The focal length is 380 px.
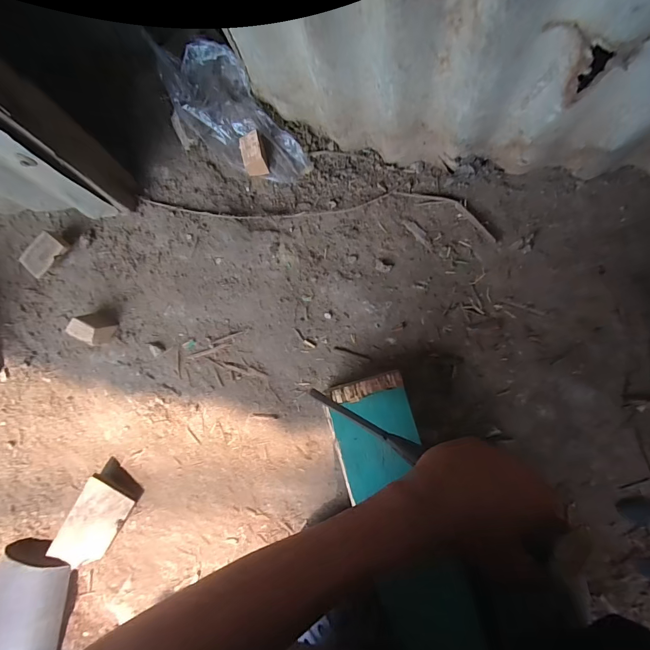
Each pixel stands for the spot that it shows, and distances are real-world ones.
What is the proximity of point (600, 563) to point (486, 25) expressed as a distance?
0.558 metres

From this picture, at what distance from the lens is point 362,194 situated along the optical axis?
19.71 inches

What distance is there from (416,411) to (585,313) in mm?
230

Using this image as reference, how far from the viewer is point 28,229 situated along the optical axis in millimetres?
523

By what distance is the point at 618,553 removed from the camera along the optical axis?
444mm

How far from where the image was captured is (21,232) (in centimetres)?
52.3

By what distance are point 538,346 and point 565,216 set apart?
162 millimetres

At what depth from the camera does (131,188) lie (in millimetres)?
500

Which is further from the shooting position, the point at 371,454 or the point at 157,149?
the point at 157,149

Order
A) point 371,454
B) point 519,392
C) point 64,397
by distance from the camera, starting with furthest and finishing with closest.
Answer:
point 64,397 > point 519,392 > point 371,454

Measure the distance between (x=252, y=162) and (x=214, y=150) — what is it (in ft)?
0.218

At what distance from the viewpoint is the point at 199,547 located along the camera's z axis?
478 mm

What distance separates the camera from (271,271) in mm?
488

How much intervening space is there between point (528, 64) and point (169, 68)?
1.367 ft

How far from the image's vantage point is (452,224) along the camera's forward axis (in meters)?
0.483

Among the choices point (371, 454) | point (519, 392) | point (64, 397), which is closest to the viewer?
point (371, 454)

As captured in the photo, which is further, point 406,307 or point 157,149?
point 157,149

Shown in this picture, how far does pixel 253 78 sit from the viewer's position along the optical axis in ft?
1.557

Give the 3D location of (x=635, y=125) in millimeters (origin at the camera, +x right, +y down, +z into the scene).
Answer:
(296, -190, 364)

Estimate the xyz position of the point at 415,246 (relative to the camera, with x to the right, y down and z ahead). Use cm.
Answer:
(11.5, -9.9, 48.5)

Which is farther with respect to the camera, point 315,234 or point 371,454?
point 315,234

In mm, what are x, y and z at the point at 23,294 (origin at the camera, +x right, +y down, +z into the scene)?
(-412, -42, 520)

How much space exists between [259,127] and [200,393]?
35.5cm
